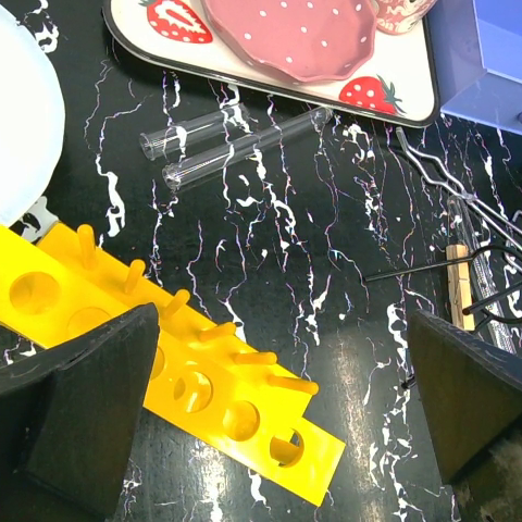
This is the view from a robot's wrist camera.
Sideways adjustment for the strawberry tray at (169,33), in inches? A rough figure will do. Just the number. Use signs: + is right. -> -4
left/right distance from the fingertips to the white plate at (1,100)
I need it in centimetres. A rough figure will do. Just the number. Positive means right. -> -19
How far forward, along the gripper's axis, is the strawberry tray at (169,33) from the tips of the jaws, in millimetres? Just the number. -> 316
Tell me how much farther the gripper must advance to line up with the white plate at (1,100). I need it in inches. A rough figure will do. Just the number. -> 7
